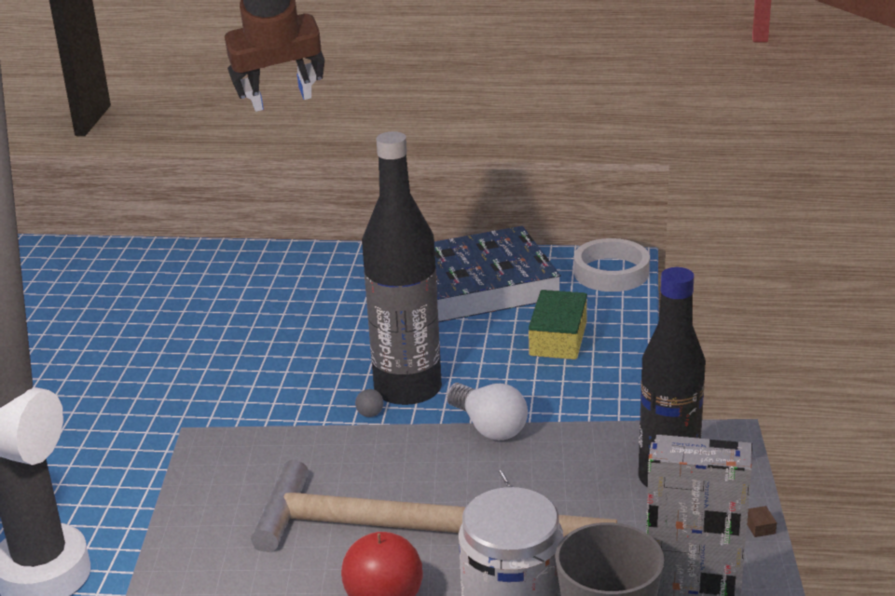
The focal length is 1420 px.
> distance camera the block near (761, 521)
In metres, please. Digits only.
1.33
> distance camera the bulb near (491, 409)
In metres, please. Digits only.
1.45
> distance camera the bottle near (671, 370)
In metres, please. Digits only.
1.33
> distance camera the spot at pixel (64, 548)
In metres, please. Digits only.
1.31
> distance camera the spot at pixel (306, 506)
In metres, please. Digits only.
1.37
